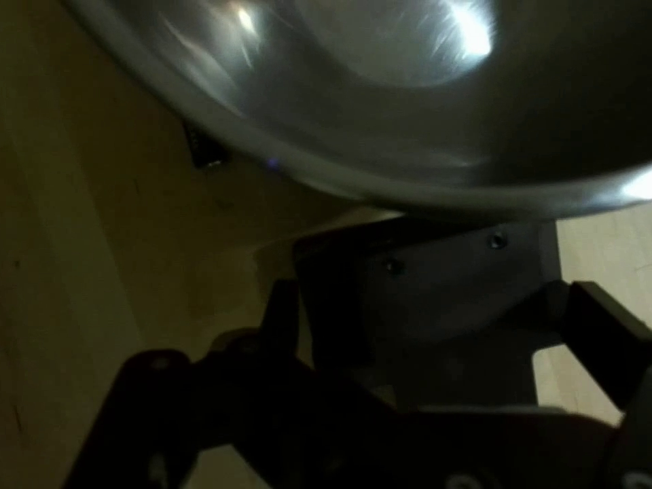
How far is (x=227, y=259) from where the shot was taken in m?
0.213

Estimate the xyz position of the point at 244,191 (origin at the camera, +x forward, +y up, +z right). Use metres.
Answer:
(0.211, 0.022, -0.034)

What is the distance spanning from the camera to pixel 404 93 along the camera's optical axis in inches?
8.18

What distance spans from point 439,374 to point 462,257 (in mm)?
39

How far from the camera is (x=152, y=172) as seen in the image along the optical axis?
211mm

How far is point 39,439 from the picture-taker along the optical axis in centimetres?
21.6

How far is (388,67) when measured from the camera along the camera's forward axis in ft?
0.684

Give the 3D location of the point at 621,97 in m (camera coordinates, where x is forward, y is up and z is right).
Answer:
(0.145, 0.043, 0.087)

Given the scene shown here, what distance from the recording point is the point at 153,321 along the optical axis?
0.214 m

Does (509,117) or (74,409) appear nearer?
(509,117)

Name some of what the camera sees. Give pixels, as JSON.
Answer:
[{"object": "steel bowl", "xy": [339, 129]}]

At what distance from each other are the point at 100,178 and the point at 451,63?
0.155 m

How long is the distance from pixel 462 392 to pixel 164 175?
0.145m

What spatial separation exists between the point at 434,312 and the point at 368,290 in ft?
0.073

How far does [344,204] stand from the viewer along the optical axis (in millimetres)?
211

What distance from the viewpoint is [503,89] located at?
201mm

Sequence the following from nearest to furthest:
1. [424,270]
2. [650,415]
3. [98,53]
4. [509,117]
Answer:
[650,415], [424,270], [509,117], [98,53]

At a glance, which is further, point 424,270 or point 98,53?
point 98,53
